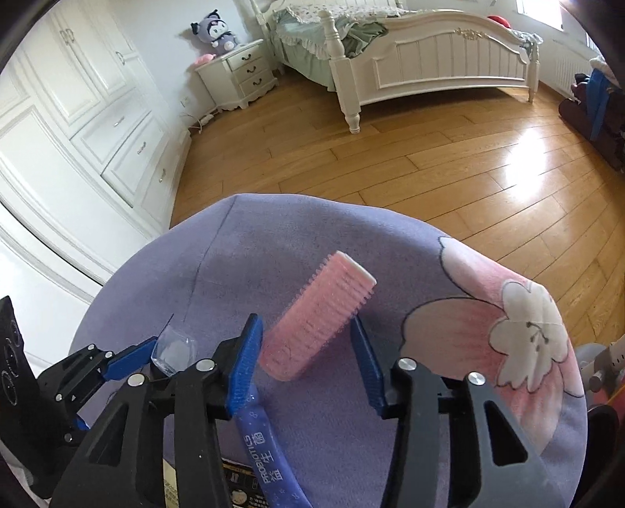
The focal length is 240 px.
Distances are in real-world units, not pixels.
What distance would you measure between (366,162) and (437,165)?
0.32 m

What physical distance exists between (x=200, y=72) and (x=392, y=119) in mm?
1807

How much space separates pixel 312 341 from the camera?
114 millimetres

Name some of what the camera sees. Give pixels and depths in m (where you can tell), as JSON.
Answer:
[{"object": "clear cap", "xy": [174, 348]}, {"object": "pink hair roller", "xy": [318, 313], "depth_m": 0.113}]

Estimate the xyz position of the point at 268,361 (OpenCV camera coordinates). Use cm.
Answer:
(-2.0, 5.2, 11.7)

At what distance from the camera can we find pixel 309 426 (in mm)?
110

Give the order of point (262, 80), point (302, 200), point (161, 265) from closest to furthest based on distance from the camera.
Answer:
point (302, 200) → point (161, 265) → point (262, 80)

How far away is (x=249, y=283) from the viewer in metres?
0.16

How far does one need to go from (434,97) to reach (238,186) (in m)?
1.42

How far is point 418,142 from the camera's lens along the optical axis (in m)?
0.97

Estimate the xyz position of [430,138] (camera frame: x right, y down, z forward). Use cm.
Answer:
(61.3, -60.9, 96.7)

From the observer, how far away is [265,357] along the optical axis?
11.8cm

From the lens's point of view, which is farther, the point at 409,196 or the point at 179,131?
the point at 179,131

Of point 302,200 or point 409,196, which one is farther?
point 409,196

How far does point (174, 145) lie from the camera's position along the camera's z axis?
1.43 m

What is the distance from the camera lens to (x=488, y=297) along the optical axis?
0.10m

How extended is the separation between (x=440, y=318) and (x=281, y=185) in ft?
3.44

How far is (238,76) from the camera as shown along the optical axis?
1.61 m
